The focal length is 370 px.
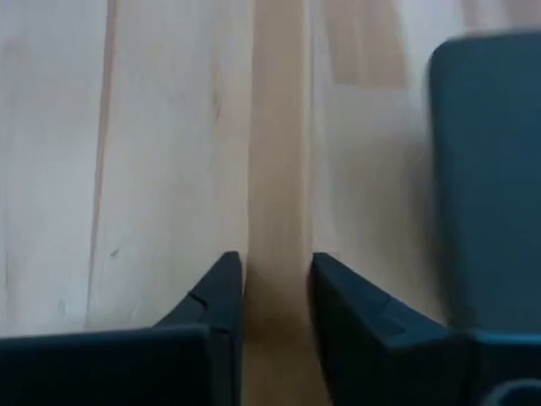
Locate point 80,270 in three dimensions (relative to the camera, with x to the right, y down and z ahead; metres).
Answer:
(-0.066, 0.023, 0.122)

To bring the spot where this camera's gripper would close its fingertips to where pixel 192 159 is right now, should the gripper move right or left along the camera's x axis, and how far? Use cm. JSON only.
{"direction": "left", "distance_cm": 3.4}

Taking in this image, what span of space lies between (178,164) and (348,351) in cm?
9.2

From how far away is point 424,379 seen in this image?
5.2 cm

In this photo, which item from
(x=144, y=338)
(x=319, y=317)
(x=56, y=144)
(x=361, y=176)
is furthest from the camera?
(x=361, y=176)

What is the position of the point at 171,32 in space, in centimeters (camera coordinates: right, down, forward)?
(-4.2, -7.2, 15.2)

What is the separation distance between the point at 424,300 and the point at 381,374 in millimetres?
91

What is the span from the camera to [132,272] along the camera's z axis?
12.5 cm

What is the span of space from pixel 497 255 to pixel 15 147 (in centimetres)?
18.2

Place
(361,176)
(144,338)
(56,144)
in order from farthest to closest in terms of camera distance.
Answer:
1. (361,176)
2. (56,144)
3. (144,338)

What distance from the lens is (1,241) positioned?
0.119 m

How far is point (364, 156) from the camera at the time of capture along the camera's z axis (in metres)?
0.156

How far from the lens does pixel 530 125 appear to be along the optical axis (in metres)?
0.137

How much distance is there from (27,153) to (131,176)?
0.038 metres

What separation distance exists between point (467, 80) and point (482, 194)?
1.60 inches

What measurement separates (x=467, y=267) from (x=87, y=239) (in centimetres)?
13.8

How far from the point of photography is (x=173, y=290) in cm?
12.6

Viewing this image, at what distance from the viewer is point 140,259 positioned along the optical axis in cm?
12.7

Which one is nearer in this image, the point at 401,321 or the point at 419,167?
the point at 401,321

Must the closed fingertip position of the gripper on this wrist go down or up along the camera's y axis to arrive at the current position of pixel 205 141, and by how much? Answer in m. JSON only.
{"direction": "up", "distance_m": 0.044}

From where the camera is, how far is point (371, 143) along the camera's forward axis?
158 millimetres

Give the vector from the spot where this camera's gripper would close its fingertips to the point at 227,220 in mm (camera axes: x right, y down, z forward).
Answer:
(-20, -14, 26)

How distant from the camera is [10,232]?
0.120m

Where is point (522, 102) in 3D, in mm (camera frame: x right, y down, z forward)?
(90, -36, 135)

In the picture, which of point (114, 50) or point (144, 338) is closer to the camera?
point (144, 338)

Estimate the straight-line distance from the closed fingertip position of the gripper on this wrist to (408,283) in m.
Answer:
0.063

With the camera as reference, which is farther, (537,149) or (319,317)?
(537,149)
